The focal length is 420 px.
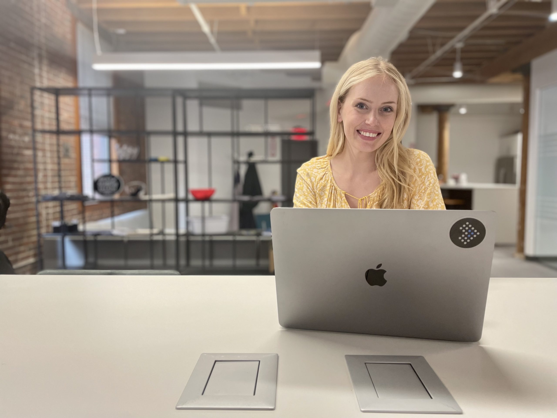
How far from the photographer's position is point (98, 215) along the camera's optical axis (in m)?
6.07

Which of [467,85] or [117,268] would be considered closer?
[117,268]

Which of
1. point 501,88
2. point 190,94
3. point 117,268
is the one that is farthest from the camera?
point 501,88

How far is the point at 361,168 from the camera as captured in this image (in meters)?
1.60

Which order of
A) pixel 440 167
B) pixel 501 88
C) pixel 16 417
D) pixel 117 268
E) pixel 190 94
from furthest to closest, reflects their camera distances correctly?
pixel 440 167, pixel 501 88, pixel 190 94, pixel 117 268, pixel 16 417

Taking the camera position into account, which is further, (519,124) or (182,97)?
(519,124)

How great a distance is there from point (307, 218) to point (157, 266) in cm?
433

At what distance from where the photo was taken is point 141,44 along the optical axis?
6.89m

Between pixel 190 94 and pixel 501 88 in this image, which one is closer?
pixel 190 94

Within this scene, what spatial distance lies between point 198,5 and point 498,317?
5.05 m

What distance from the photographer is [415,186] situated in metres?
1.52

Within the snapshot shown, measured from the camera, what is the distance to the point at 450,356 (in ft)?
2.58

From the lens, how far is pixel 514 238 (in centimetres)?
684

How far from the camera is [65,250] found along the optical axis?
15.7 feet

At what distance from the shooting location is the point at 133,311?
3.37 ft

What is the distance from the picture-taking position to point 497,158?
11.9m

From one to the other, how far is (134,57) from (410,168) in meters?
3.68

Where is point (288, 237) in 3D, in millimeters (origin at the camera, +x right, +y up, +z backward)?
(19, -57, -826)

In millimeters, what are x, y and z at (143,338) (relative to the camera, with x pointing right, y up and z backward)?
(-281, -269, -868)

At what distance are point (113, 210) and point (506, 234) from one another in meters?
6.28

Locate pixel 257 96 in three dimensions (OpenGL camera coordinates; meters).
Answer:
(-0.24, 1.32, -4.93)

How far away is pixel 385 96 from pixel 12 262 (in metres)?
4.23

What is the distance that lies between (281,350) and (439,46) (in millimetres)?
6780
